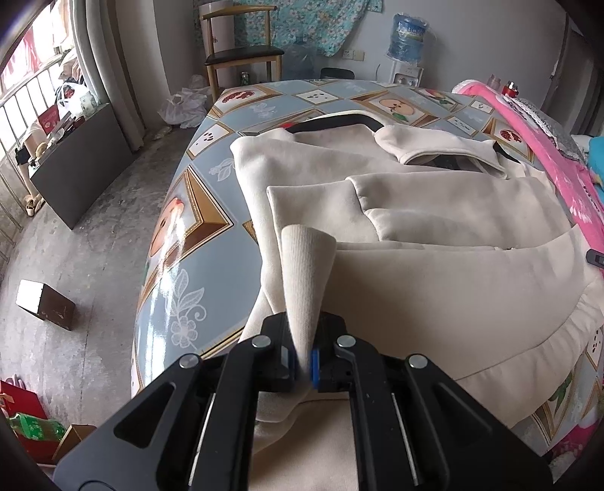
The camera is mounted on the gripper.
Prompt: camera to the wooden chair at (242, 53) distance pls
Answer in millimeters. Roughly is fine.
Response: about 895 mm

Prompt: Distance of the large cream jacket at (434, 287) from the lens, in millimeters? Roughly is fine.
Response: about 133 mm

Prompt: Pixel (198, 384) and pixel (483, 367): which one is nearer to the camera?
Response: pixel (198, 384)

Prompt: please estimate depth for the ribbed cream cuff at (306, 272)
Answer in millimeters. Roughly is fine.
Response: about 100 mm

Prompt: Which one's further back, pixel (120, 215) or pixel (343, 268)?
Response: pixel (120, 215)

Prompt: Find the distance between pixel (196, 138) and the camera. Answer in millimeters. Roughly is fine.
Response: about 305 mm

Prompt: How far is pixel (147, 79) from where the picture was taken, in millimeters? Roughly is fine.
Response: about 924 mm

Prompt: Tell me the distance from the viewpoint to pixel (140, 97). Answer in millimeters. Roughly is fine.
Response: about 1010 mm

